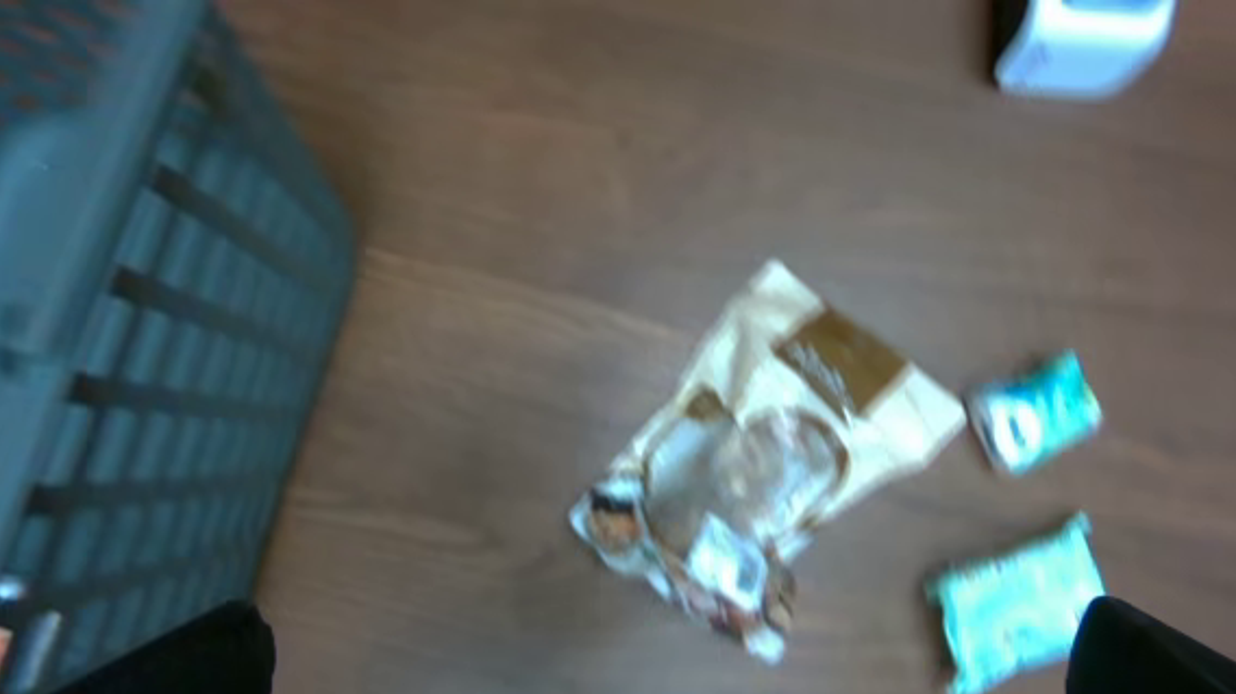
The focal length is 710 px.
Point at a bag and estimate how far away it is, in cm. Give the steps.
Position in the image: (764, 455)
Edges: (664, 599), (870, 333)
Apparent size = √((870 − 664)² + (599 − 333)²) = 336 px
Physical size ≈ 21.4 cm
Distance = focal length × physical size / apparent size = 710 × 21.4 / 336 = 45.2 cm
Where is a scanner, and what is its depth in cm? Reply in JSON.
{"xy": [1080, 40], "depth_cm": 44.3}
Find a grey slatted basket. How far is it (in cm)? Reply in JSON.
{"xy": [99, 327], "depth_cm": 22.5}
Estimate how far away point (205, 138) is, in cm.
25.8
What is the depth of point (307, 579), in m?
0.444
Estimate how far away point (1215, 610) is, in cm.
46.9
